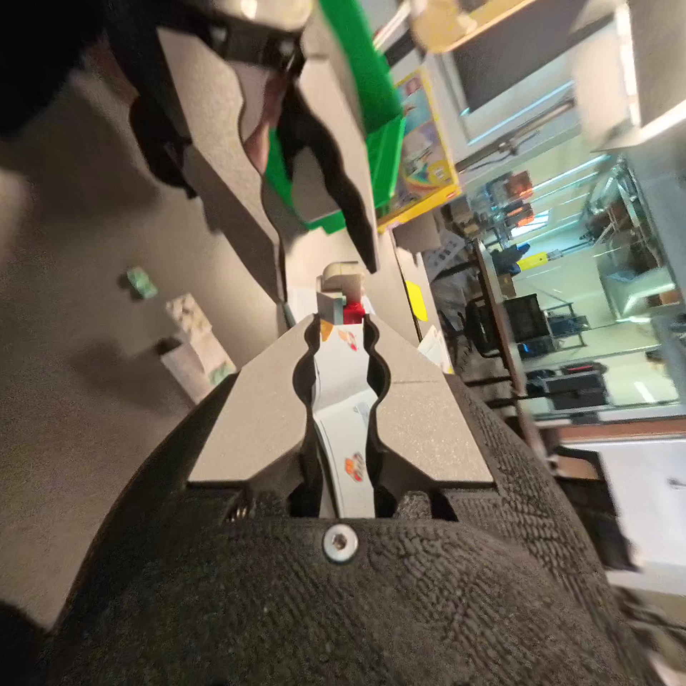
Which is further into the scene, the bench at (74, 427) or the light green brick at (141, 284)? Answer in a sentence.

The light green brick is the farther one.

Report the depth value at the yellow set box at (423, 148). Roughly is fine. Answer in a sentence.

I'd estimate 0.44 metres.

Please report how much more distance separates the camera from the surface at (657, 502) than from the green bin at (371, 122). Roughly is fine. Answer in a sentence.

It's 4.47 metres deeper.

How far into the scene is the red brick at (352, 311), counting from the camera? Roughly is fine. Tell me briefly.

Roughly 0.14 metres from the viewpoint.

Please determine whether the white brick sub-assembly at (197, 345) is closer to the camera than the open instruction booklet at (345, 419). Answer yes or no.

yes

